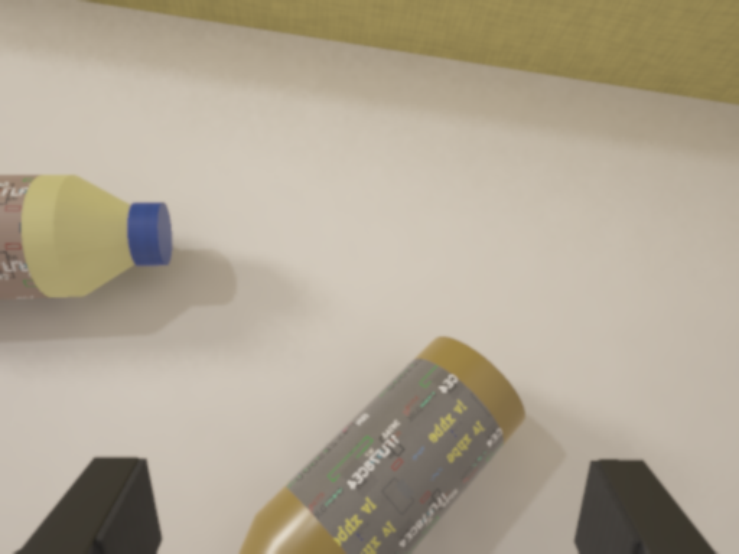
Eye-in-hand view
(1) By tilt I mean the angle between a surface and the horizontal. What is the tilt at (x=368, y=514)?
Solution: 8°.
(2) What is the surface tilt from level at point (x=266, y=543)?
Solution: 43°.
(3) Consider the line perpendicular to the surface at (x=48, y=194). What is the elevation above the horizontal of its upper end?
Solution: 79°.
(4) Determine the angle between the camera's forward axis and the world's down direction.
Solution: 26°.
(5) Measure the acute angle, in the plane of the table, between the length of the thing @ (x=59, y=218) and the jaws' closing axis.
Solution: 6°.
